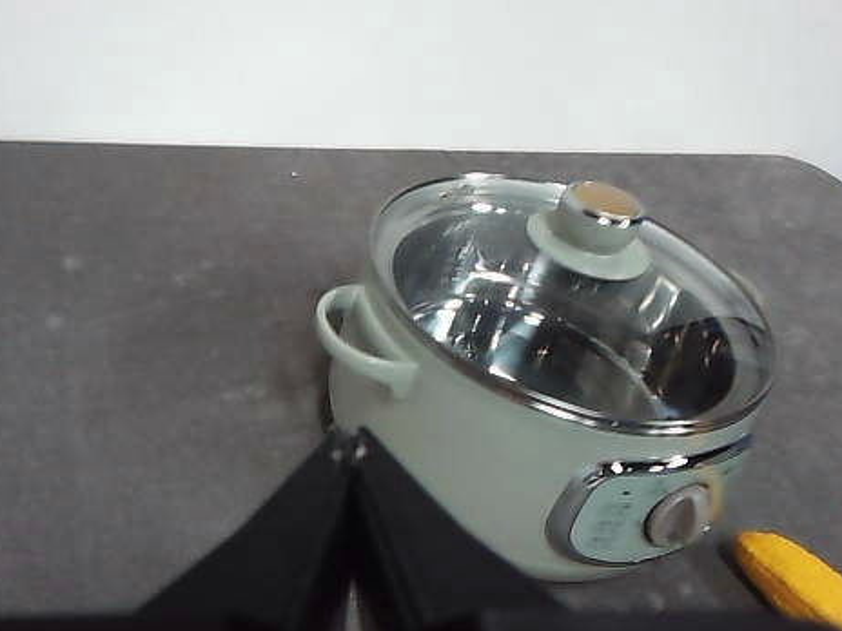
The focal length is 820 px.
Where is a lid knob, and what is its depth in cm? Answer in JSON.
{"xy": [587, 232], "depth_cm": 44.0}
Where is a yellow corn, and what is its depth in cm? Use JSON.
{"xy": [797, 582], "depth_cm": 47.4}
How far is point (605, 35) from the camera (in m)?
0.927
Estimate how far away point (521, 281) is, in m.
0.569
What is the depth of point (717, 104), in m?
1.057
